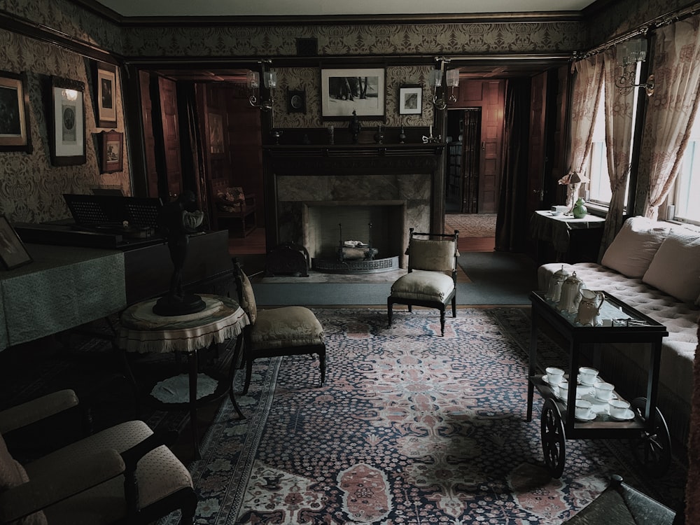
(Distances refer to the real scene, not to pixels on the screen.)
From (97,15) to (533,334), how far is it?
6.04 meters

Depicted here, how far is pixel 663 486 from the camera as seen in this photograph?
2520mm

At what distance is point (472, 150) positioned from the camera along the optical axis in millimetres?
12305

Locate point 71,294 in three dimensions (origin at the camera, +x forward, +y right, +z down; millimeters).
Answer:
(3133, -1691, 193)

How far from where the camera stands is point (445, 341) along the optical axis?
456cm

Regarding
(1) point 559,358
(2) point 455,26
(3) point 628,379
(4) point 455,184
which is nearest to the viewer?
(3) point 628,379

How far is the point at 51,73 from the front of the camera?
5.20 metres

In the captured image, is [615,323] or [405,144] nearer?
[615,323]

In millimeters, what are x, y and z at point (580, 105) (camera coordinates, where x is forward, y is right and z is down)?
(6332, 2825, -1925)

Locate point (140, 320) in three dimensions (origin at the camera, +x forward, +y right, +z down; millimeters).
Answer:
(2791, -1132, 316)

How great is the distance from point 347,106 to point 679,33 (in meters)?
3.75

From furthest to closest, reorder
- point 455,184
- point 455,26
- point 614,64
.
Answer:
point 455,184
point 455,26
point 614,64

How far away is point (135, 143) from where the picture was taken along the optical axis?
696 centimetres

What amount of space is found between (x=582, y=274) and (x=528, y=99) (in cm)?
438

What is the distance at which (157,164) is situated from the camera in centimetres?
794

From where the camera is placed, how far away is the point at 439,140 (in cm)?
691

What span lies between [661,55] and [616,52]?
30.5 inches

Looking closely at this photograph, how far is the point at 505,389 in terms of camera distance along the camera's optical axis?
3.64 metres

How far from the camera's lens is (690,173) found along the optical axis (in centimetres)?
478

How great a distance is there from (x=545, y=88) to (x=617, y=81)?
79.6 inches

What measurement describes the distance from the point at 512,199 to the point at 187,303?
6490mm

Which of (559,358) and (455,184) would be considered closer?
(559,358)

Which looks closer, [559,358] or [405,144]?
[559,358]
